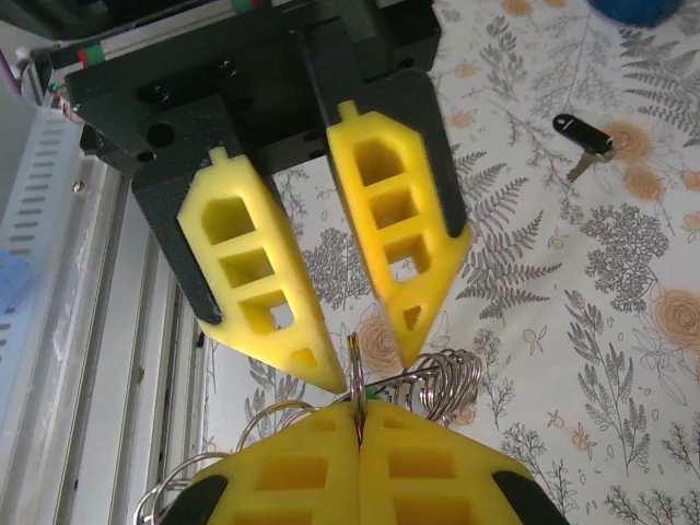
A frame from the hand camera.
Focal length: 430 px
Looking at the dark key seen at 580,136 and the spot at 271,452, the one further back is the dark key seen at 580,136.
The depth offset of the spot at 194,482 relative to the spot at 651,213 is -24.5 cm.
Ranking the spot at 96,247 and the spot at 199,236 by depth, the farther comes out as the spot at 96,247.
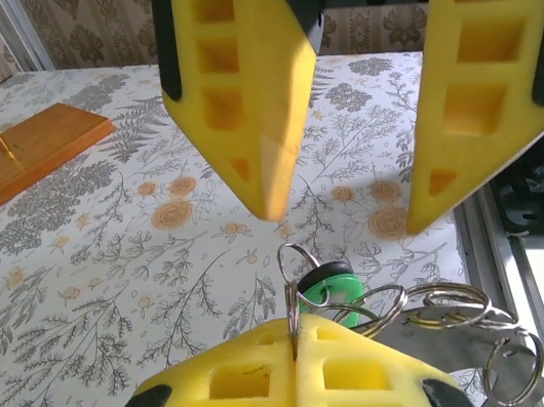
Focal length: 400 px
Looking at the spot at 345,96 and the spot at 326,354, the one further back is the spot at 345,96.
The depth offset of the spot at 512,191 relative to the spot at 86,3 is -34.6 cm.
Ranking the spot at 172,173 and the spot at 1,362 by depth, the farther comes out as the spot at 172,173.
